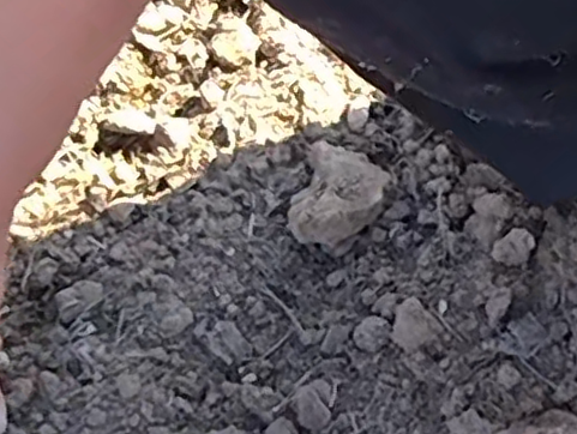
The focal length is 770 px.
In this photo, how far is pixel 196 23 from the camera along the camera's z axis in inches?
23.98

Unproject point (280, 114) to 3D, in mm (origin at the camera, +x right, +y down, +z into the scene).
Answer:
(-6, -77, 574)

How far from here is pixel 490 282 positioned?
48.7 centimetres

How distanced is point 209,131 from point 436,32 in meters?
0.35

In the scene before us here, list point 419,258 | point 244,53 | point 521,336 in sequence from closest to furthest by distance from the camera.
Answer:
point 521,336 → point 419,258 → point 244,53

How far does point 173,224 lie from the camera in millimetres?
530

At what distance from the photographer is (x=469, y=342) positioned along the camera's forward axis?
464mm

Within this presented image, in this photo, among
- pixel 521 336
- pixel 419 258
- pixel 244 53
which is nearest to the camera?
pixel 521 336

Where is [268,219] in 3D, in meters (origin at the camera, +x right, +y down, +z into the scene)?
(-0.013, 0.002, 0.537)

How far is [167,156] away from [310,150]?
0.339 ft

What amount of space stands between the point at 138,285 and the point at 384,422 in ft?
0.58

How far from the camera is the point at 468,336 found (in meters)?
0.47

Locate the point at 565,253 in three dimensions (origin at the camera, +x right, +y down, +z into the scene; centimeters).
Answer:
(17.6, 2.3, 47.9)

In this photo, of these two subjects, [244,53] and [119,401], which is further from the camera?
[244,53]

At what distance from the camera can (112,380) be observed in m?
0.47

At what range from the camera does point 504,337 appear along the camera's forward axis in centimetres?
45.6

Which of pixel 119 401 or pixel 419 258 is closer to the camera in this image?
pixel 119 401

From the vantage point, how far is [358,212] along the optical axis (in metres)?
0.52

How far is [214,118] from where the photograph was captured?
569mm

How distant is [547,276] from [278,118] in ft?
0.74

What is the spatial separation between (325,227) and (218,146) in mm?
118

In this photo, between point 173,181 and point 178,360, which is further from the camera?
point 173,181

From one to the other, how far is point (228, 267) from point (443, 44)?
0.999 feet
